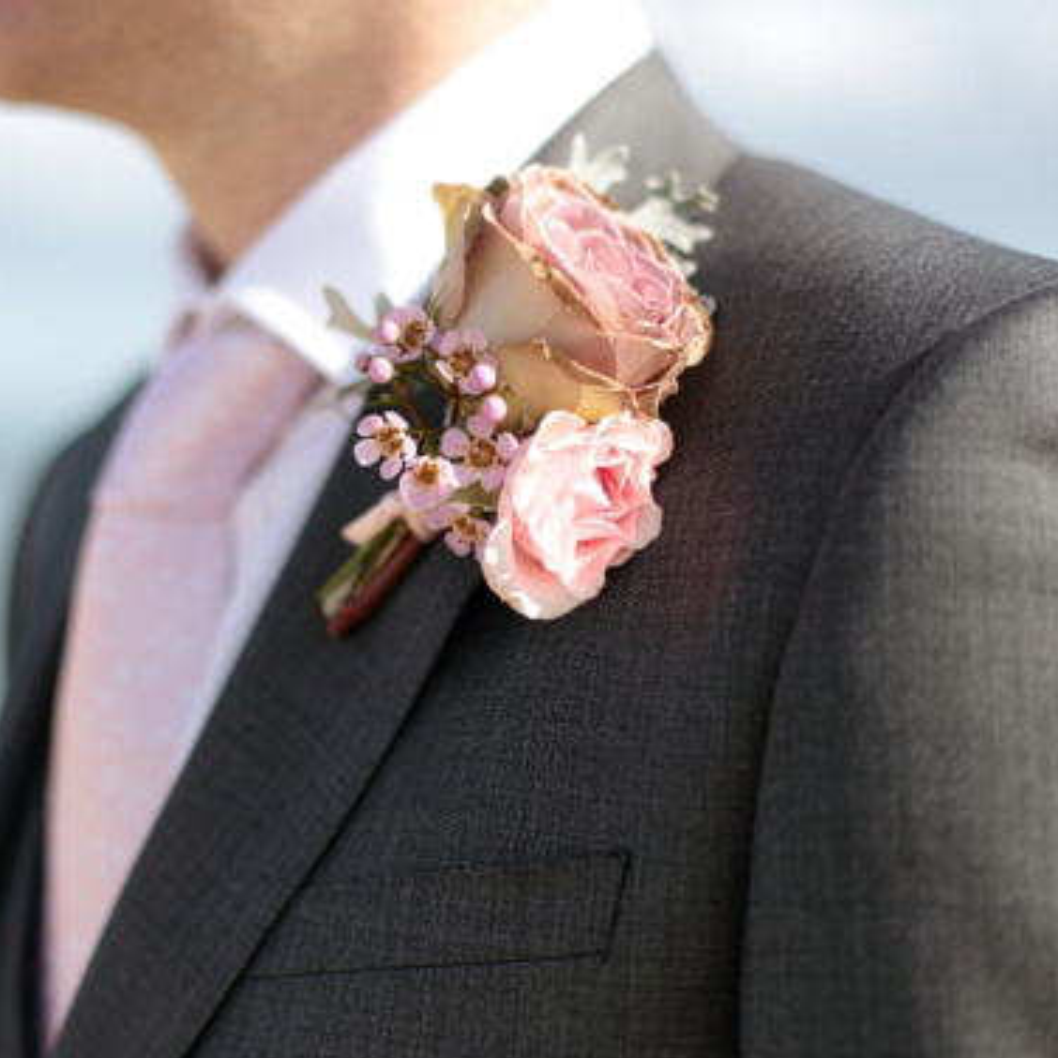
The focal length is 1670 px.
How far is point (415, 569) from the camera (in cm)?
40.6
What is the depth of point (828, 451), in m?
0.355
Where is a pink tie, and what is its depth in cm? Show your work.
Pixel: (150, 623)
Edges: (43, 1039), (234, 319)
Apparent size = √((234 - 43)² + (1039 - 319)²) = 745 px
Actual size ≈ 23.0 cm
Distance from the camera = focal length × actual size / apparent size = 1670 × 23.0 / 745 = 51.6 cm
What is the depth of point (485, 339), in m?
0.369
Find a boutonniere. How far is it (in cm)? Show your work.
Pixel: (530, 386)
Edges: (344, 634), (626, 150)
Apparent size = √((626 - 344)² + (634 - 150)²) = 560 px
Actual size ≈ 12.3 cm
Distance from the camera = focal length × actual size / apparent size = 1670 × 12.3 / 560 = 36.7 cm
